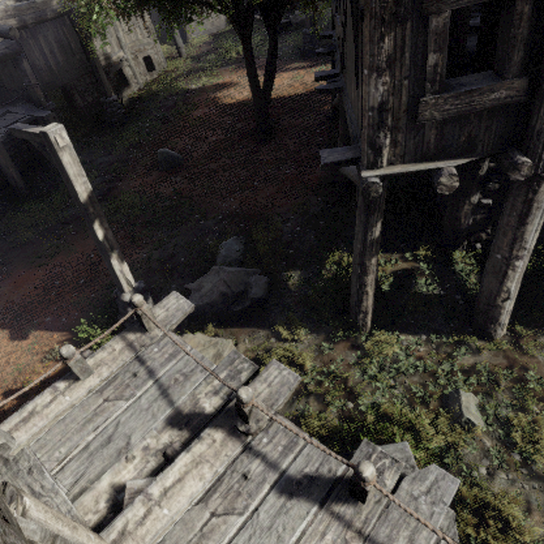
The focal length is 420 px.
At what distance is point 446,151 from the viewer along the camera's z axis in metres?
6.00

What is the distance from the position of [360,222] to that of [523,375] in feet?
12.4

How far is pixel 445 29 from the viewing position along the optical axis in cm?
497

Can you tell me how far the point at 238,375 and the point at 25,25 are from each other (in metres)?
17.7

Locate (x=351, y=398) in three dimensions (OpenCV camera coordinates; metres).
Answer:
(1.37, 2.18, 7.56)

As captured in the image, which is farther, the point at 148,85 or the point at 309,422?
the point at 148,85

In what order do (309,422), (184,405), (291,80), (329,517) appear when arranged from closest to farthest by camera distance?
(329,517)
(184,405)
(309,422)
(291,80)

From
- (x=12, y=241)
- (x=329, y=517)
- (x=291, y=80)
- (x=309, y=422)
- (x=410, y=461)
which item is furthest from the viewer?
(x=291, y=80)

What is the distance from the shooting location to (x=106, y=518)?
472cm

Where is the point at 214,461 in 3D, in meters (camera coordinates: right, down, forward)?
(-0.68, 2.18, 5.00)

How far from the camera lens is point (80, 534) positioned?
3.59 m

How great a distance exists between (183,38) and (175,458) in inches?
1106

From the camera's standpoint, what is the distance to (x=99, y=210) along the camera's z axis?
7441mm

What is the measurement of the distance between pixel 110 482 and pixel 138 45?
22283 millimetres

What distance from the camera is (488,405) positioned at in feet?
23.2

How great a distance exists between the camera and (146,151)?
16.1 metres

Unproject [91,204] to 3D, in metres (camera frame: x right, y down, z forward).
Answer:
(-3.24, -1.23, 7.27)

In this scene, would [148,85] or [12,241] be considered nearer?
[12,241]

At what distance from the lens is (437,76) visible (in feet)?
17.4

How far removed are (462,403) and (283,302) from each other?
391cm

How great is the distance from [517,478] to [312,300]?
441 centimetres

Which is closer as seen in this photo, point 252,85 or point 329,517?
point 329,517

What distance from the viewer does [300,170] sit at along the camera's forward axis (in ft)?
43.1
